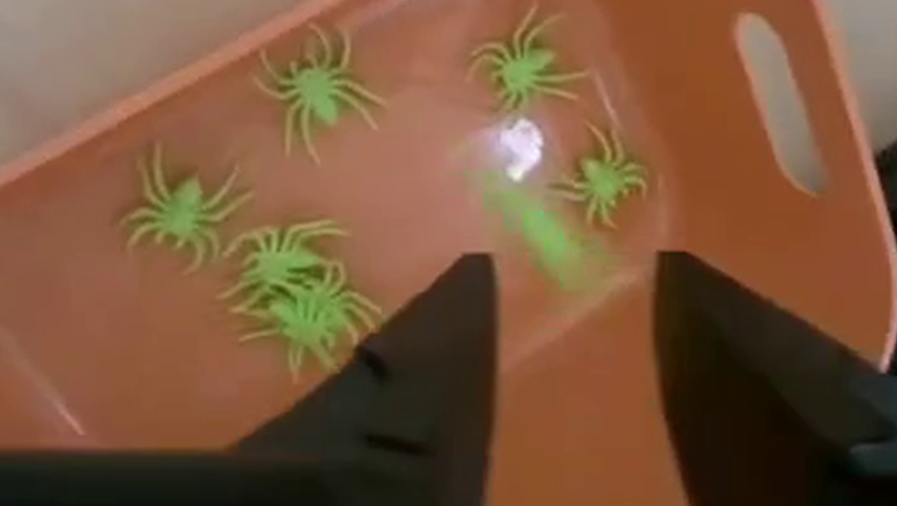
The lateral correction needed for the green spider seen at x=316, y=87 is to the left.
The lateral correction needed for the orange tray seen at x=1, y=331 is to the left.
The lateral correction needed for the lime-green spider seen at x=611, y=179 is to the right.
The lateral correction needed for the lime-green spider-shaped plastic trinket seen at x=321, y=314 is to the left.
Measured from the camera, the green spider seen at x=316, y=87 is 22.9 cm away.
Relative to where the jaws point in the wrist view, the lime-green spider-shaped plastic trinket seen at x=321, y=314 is 7.8 cm down.
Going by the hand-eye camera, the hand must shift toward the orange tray down.
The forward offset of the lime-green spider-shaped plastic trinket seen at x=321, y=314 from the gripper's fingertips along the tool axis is 11.7 cm.
